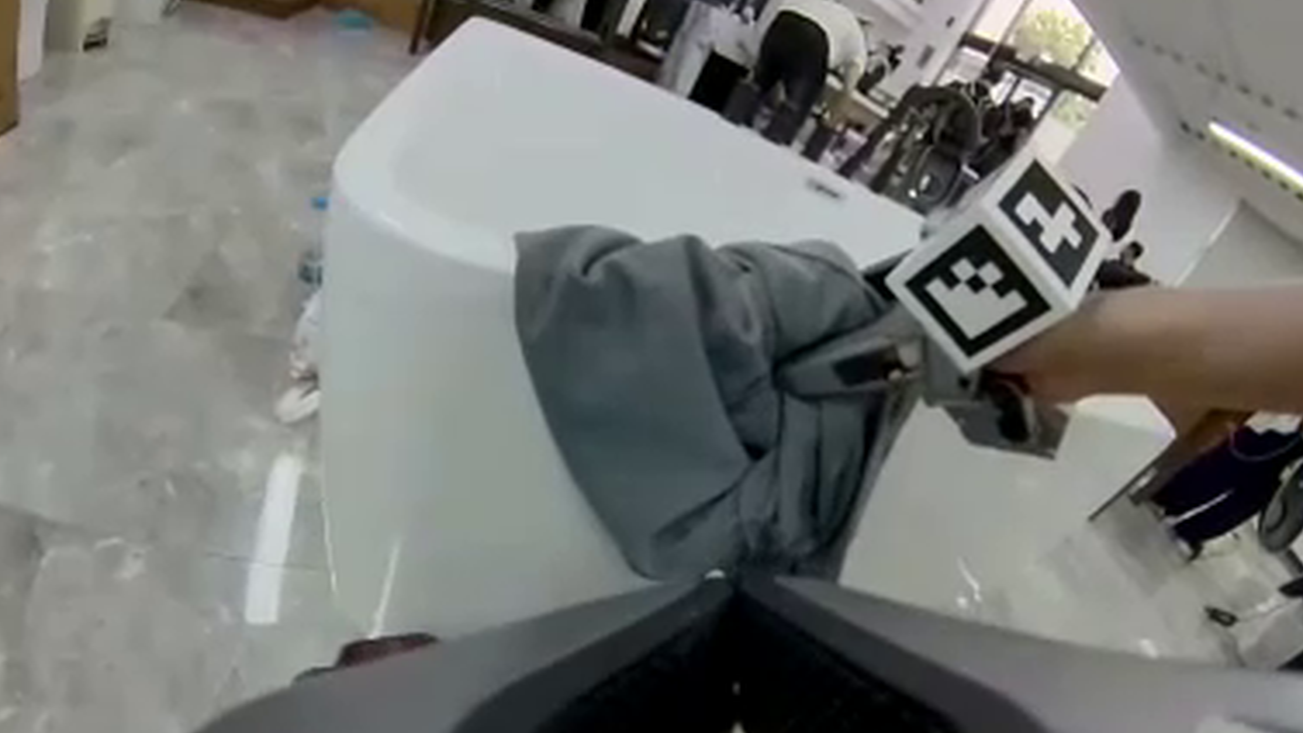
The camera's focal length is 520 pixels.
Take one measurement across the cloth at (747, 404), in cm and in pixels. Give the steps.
Physical size ~ 22.3 cm
Opposite edges: (540, 404), (889, 404)
Size in pixels = 889 - 540 = 349 px
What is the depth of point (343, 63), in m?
1.70
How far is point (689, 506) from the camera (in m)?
0.32
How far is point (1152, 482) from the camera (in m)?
2.19
